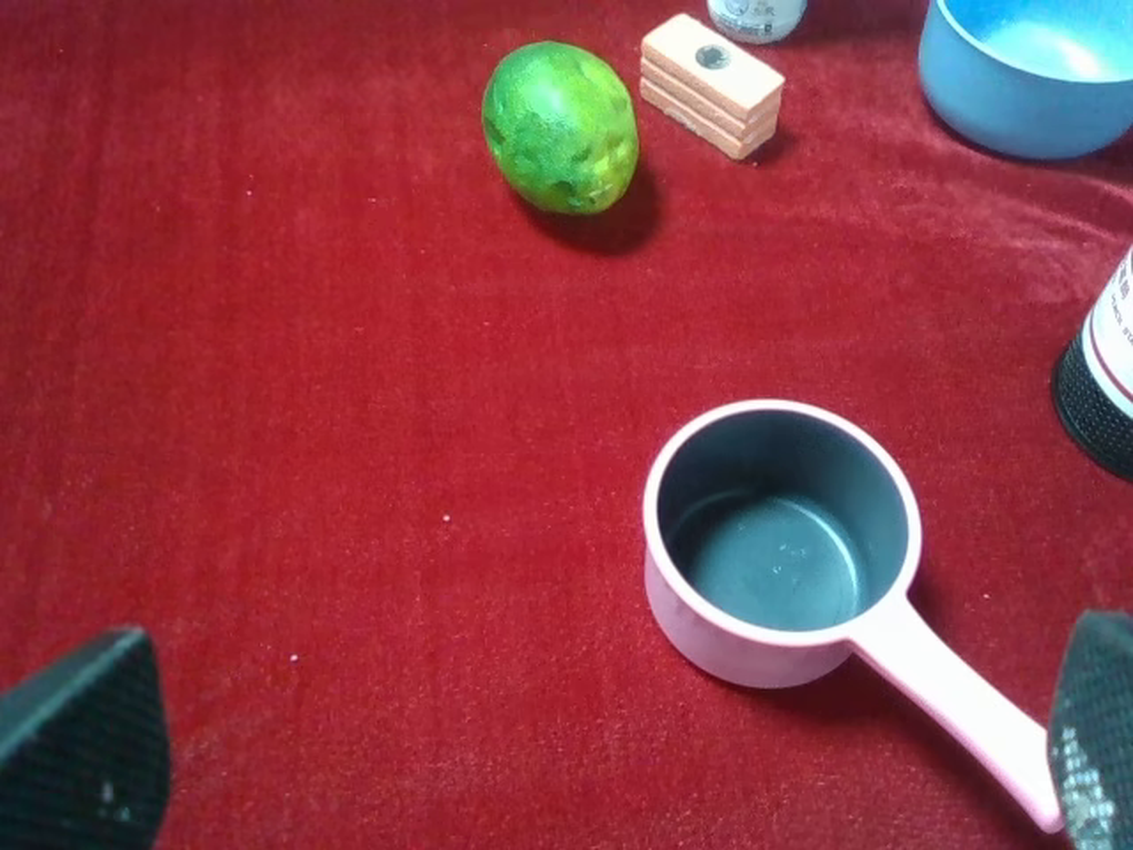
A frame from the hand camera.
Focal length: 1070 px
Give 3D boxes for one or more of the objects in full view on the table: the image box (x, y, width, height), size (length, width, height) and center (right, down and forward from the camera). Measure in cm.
green fruit: [482, 41, 157, 173], [6.5, 5.6, 6.2], [-0.2, -11.6, 46.1] cm

